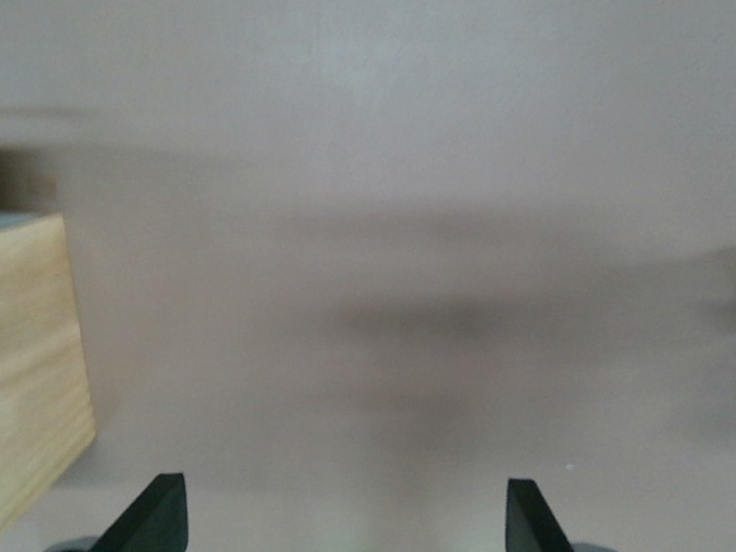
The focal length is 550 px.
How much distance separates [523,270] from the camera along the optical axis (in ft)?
1.722

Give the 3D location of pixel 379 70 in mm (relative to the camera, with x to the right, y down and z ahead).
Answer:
(11, -181, 484)

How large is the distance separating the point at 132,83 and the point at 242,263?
190 mm

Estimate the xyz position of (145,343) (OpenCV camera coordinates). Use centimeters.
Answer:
(-23.3, 7.1, 57.4)

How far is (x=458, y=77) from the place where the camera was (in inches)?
18.91

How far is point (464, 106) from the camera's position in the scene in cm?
48.7

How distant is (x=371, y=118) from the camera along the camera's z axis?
1.625ft

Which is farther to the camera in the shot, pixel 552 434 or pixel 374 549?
pixel 374 549

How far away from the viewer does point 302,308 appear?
21.71 inches

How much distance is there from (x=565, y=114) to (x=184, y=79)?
0.343 metres

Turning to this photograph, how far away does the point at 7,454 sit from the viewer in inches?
18.69

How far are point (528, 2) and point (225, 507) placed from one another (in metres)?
0.609

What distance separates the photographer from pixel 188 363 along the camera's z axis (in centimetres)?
57.7

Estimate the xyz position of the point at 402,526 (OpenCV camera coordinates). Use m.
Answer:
(0.040, 0.290, 0.619)

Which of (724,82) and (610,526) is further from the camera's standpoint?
(610,526)

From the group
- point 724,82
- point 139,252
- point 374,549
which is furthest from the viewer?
point 374,549

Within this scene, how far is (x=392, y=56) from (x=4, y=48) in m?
0.349

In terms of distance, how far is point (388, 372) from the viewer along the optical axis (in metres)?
0.565

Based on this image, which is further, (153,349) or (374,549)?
(374,549)

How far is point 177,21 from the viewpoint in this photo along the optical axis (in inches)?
19.09

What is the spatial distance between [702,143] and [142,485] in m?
0.684

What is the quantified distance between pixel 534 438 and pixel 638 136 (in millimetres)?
322

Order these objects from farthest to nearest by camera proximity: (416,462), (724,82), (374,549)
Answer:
(374,549)
(416,462)
(724,82)
